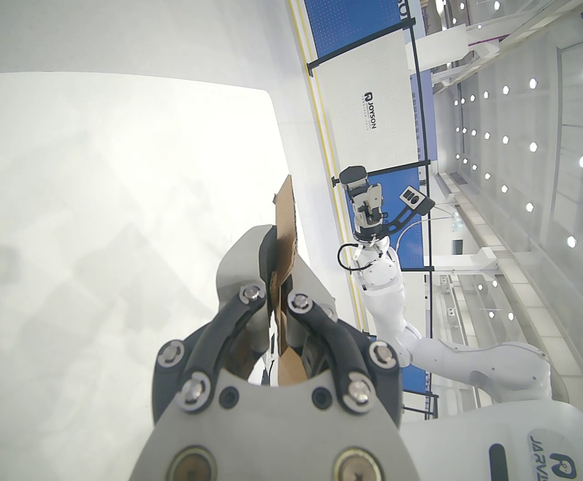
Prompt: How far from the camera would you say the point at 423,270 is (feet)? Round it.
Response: 10 ft

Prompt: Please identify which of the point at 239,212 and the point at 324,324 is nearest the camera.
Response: The point at 324,324

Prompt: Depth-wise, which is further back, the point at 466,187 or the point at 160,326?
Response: The point at 466,187

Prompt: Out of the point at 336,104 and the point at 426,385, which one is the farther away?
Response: The point at 426,385

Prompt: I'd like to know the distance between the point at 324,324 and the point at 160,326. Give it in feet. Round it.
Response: 1 ft

